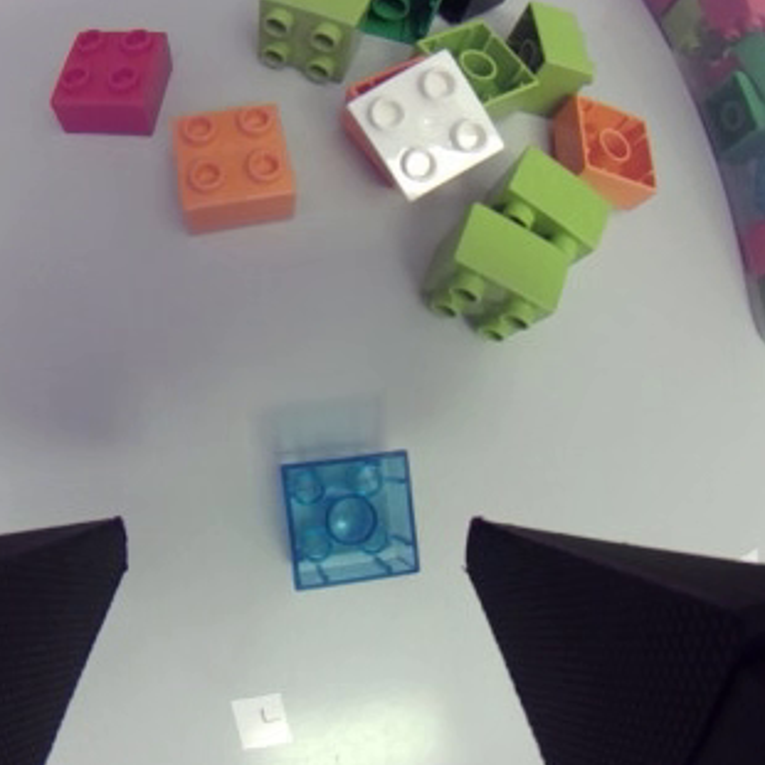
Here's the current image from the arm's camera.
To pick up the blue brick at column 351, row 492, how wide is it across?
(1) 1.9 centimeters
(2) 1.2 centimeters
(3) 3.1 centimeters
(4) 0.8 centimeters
3

